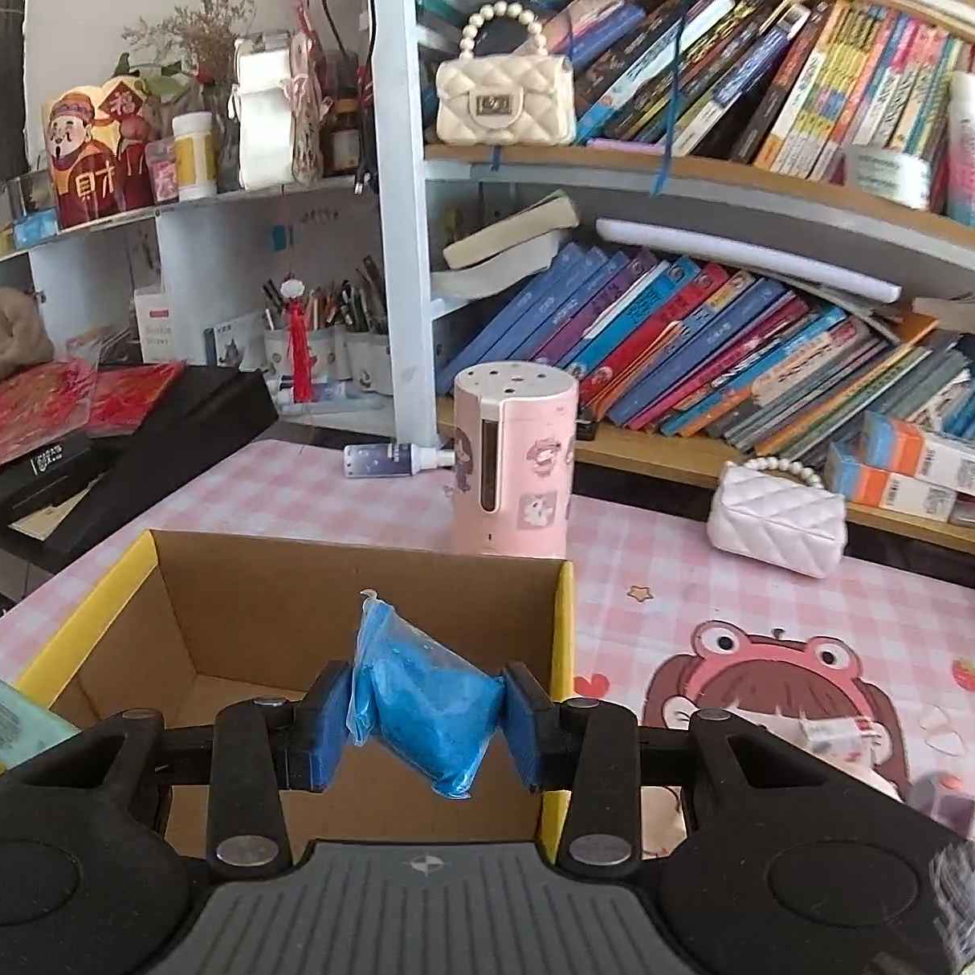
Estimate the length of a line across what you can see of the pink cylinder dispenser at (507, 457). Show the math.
True size ≈ 7.6 cm
Edge pixels: (455, 455), (572, 461)
Size in pixels = √((572 − 455)² + (461 − 455)²) = 117 px
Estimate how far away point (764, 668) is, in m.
0.36
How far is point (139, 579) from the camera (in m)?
0.31
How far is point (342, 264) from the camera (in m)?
0.86
